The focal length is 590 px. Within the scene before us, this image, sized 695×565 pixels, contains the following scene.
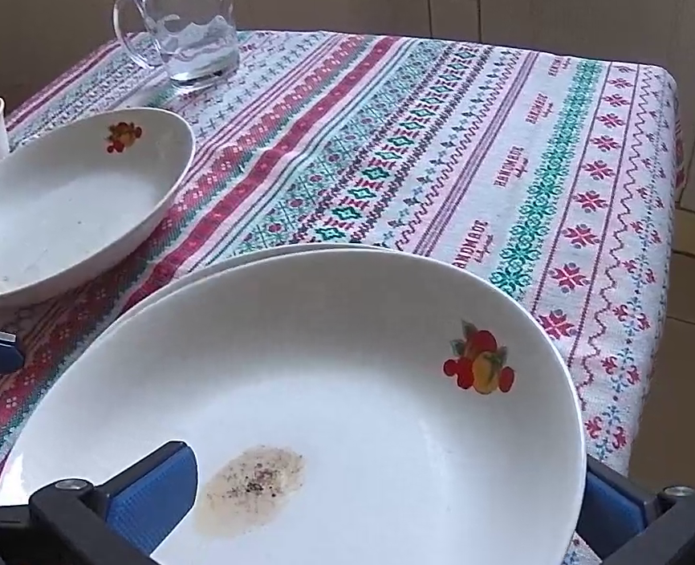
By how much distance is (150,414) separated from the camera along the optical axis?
0.19 metres

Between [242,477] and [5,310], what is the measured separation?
0.711ft

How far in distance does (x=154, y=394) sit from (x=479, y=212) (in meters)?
0.18

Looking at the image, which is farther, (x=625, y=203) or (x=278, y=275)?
(x=625, y=203)

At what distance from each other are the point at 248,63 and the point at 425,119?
0.628 ft

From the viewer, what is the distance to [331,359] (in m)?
0.18

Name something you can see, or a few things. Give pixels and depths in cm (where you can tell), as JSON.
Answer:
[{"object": "patterned tablecloth", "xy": [440, 140], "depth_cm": 34.5}, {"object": "glass mug", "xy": [182, 21]}]

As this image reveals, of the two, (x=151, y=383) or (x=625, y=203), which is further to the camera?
(x=625, y=203)

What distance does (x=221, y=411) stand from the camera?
0.594 feet

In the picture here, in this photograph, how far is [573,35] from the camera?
2.762ft

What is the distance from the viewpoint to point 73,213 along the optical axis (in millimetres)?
355

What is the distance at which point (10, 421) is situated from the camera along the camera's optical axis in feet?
0.79

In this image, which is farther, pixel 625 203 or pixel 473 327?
pixel 625 203

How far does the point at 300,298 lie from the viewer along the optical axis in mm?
189

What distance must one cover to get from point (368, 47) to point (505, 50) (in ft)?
0.36

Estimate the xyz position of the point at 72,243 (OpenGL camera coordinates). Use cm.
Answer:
(-16.5, 2.5, -33.2)

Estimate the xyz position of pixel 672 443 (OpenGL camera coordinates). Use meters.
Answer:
(0.466, -0.228, -0.748)

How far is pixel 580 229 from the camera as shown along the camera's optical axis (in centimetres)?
27.1
